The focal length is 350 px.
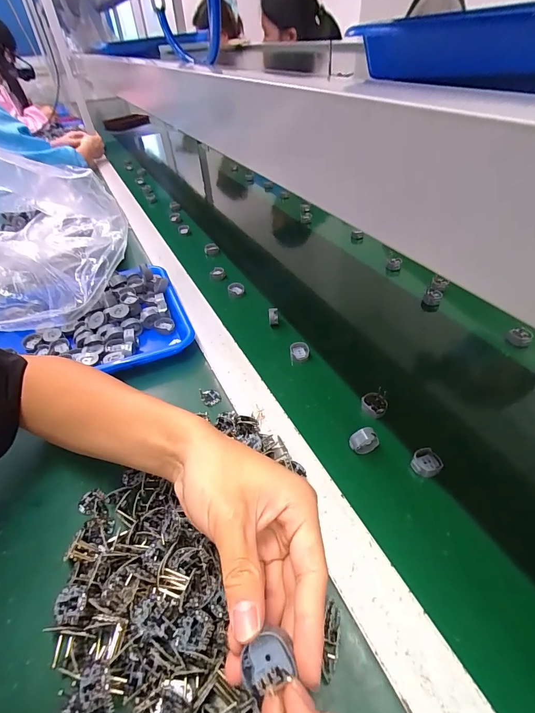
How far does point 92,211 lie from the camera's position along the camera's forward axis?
592mm

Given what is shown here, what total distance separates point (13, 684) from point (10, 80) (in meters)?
1.910

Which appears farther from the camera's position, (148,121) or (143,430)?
(148,121)

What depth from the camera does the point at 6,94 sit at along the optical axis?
1.382 meters

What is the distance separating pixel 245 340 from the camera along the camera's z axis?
0.538 m

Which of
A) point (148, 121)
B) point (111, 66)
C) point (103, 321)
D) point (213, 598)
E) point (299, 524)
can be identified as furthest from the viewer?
point (148, 121)

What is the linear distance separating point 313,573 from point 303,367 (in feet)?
1.031

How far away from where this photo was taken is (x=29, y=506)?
1.102 ft

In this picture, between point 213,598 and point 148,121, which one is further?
point 148,121

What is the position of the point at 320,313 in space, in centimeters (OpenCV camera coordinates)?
(16.6, -13.4, 109.1)

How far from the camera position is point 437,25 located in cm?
21.3

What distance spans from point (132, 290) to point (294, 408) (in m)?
0.335

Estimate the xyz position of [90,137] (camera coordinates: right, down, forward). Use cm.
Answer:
(-61.8, -76.8, 121.4)

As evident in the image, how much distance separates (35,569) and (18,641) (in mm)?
50

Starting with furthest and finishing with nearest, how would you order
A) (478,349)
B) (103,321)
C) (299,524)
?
1. (478,349)
2. (103,321)
3. (299,524)

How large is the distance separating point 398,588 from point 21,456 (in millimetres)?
391

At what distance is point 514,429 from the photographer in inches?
35.64

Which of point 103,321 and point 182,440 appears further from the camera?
point 103,321

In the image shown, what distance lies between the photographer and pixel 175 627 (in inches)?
9.46

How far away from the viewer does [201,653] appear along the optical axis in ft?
0.762

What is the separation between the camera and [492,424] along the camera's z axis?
37.39 inches

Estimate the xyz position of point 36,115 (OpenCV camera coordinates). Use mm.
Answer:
(-951, -992, 1429)

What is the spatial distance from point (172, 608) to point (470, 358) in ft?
3.258
